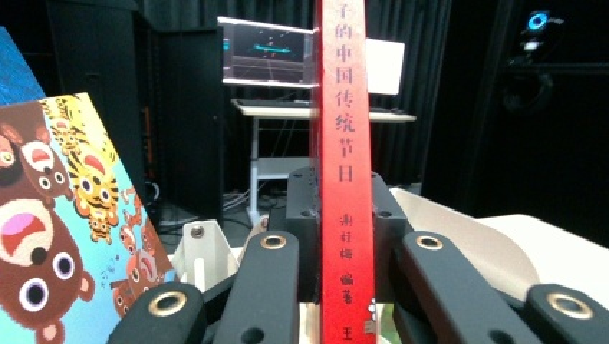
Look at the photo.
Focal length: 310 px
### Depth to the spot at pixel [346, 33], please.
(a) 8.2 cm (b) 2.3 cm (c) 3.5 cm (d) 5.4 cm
a

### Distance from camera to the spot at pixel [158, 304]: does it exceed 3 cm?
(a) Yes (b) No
a

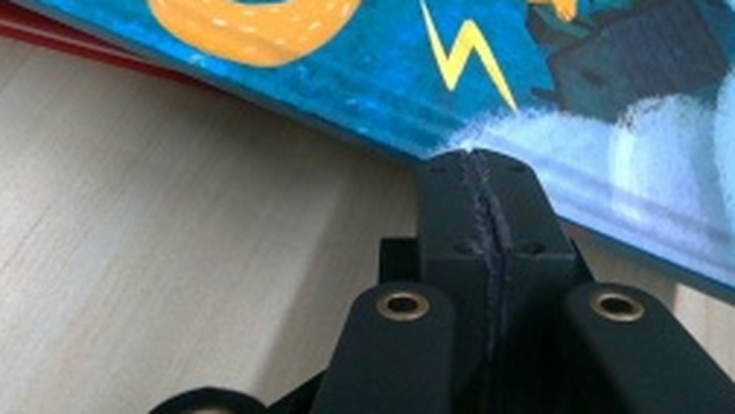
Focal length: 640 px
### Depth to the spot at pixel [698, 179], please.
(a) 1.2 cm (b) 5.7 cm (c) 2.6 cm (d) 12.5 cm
d

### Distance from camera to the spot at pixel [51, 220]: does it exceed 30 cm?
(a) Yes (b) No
b

